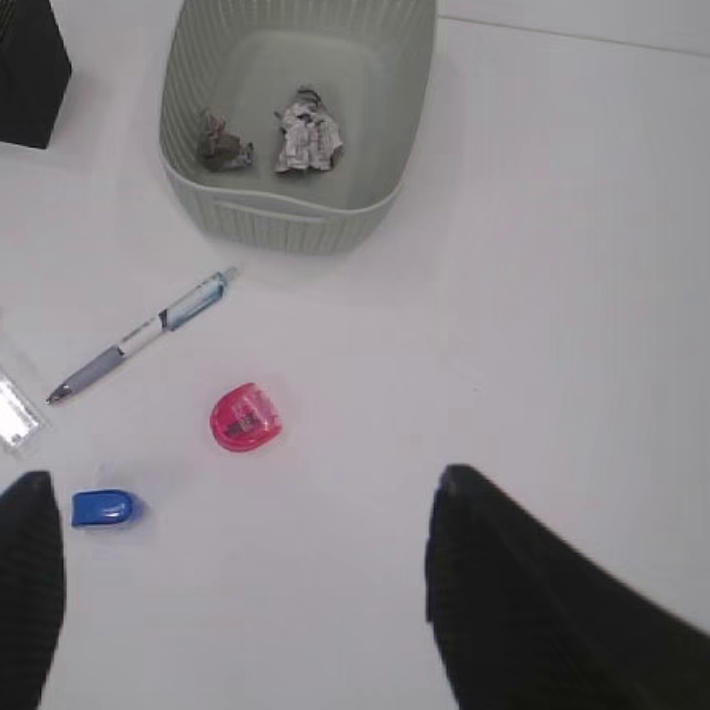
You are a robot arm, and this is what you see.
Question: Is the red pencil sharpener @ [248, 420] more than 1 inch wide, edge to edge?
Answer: Yep

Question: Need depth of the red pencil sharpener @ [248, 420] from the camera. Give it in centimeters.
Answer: I'd estimate 48.0 centimeters.

